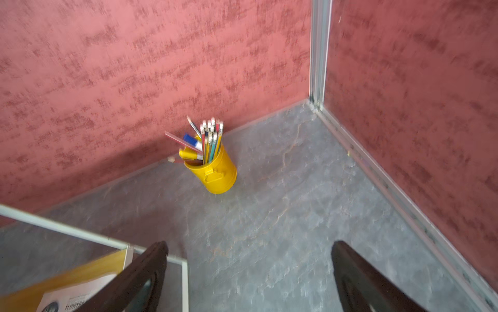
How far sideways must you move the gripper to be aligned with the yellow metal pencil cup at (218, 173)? 2.5 inches left, roughly.
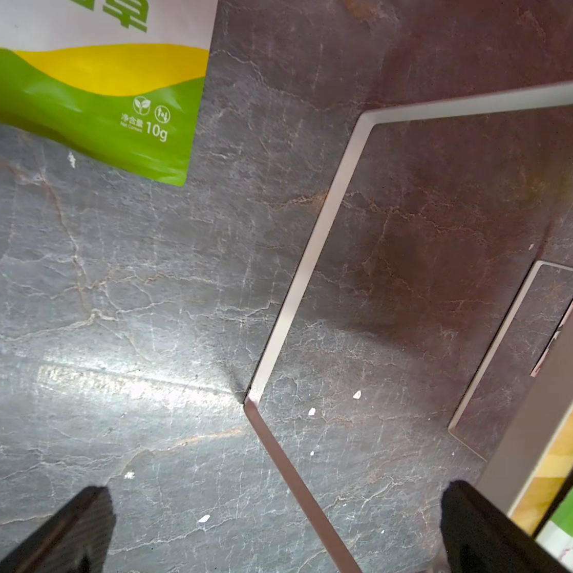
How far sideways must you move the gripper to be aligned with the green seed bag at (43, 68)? 3.7 inches left, roughly.
